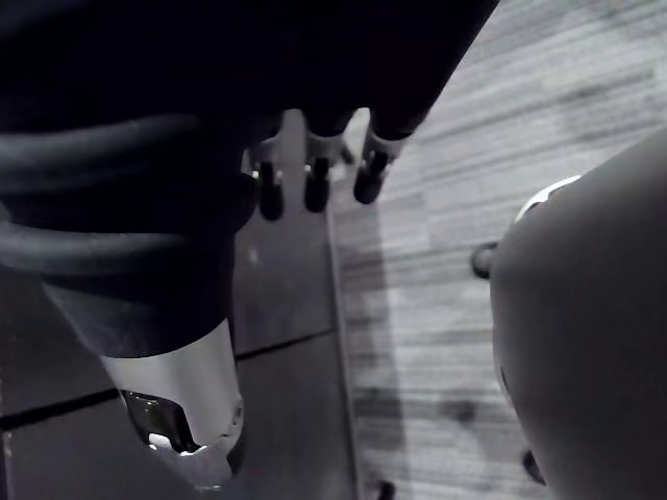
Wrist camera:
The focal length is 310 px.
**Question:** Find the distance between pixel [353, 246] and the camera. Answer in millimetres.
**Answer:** About 634 mm.

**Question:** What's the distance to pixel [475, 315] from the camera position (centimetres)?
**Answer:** About 52.6 cm.

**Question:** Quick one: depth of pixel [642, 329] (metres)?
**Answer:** About 0.106 m.

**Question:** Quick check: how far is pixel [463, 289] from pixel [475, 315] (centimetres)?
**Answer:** About 4.7 cm.

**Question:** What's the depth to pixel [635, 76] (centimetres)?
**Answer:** About 45.2 cm.

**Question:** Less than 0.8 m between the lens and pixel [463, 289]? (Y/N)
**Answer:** Y.

